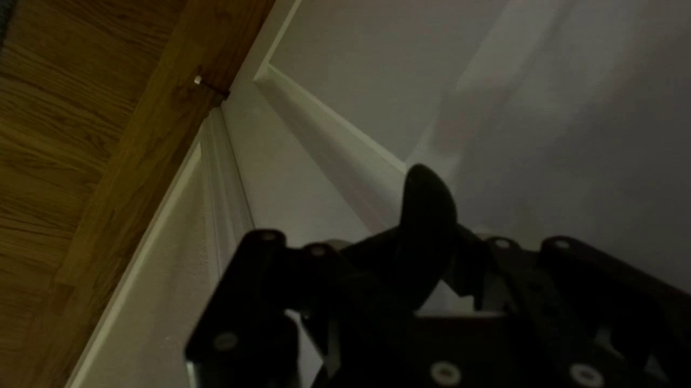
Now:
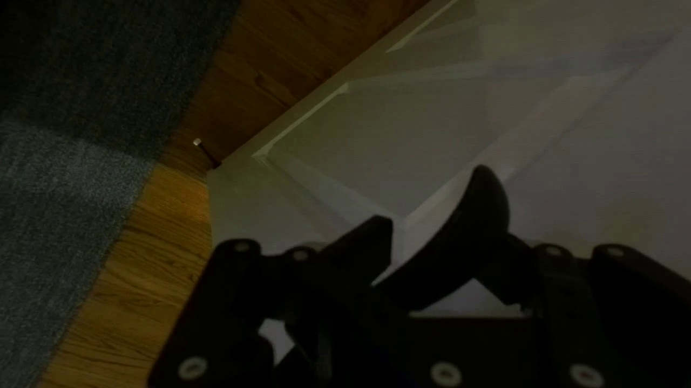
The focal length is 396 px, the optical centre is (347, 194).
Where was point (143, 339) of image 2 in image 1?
[44, 205]
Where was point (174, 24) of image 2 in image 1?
out of view
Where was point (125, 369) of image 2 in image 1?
[28, 236]
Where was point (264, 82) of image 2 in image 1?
out of view
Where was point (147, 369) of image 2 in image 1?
[54, 237]
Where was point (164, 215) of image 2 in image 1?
[42, 59]
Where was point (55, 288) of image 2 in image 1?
out of view
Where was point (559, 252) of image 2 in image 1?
on the gripper
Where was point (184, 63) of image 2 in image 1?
out of view
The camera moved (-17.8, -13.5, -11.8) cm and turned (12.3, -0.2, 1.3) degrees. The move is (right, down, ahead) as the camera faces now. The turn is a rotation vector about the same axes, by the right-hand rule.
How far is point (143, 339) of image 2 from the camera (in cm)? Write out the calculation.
In image 1: (44, 205)
Lens distortion: small
Without the rotation = (44, 205) rotated by (-12.3, 0.2, -1.3) degrees = (38, 299)
Disparity in x = 38 - 143 = -105 px
Pixels from centre = 38 - 347 = -309 px
Depth = (focal length * move right - pixels from centre * move ahead) / disparity = (396 * (-17.8) - (-309) * (-11.8)) / (-105) = (-7048.8 - 3646.2) / (-105) = -10695 / (-105) = 101.9 cm
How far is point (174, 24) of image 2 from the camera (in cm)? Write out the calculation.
In image 1: out of view, so can't triangulate
Estimated depth ~ 89.4 cm
